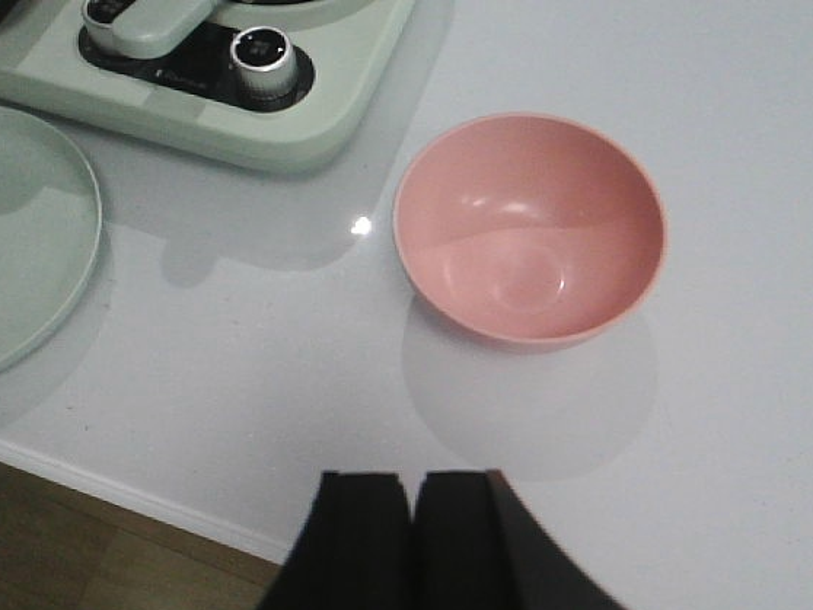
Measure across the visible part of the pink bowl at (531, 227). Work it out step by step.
Real size ≈ 13.2 cm
Edges: (393, 210), (664, 252)
Size in the image = √((664 − 393)² + (252 − 210)²) = 274 px
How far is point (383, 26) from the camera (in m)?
0.40
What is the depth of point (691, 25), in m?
0.49
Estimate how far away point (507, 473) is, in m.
0.36
